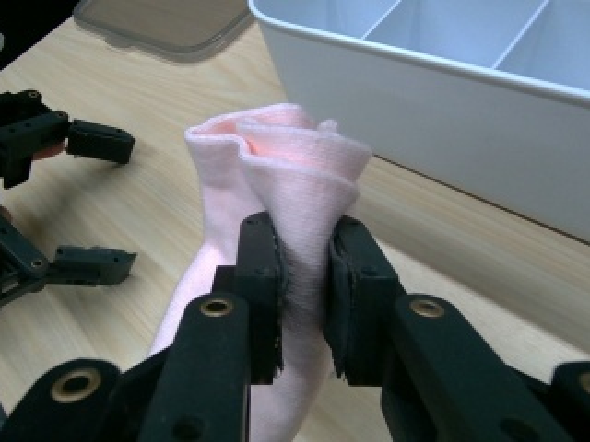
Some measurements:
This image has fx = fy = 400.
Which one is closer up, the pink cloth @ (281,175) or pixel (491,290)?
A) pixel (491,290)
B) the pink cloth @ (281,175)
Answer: B
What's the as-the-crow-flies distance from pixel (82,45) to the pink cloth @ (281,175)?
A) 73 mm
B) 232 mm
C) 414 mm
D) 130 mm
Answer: C
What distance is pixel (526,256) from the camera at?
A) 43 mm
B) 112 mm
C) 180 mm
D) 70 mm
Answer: C
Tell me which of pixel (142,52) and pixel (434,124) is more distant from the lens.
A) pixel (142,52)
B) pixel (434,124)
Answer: A
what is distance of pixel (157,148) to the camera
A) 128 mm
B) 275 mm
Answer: B
